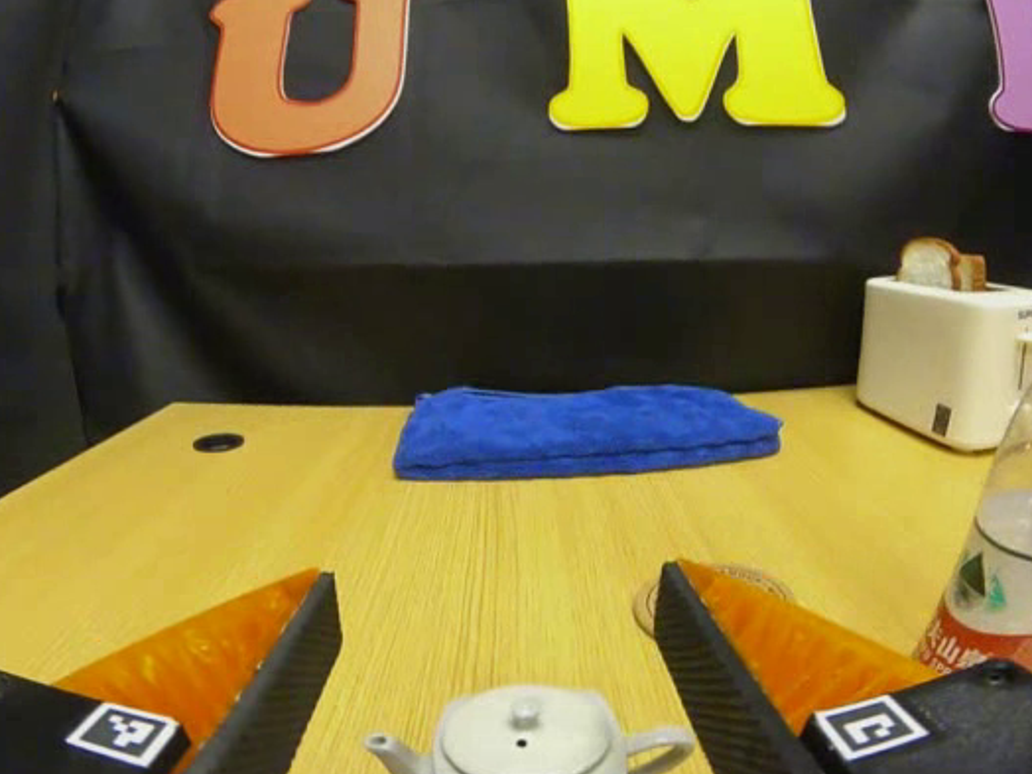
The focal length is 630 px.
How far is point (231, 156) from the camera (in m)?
0.701
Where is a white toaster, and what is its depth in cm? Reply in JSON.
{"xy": [952, 343], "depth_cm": 45.4}
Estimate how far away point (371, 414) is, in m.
0.676
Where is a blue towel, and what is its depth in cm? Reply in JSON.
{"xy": [637, 426], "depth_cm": 52.7}
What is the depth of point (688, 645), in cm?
11.4
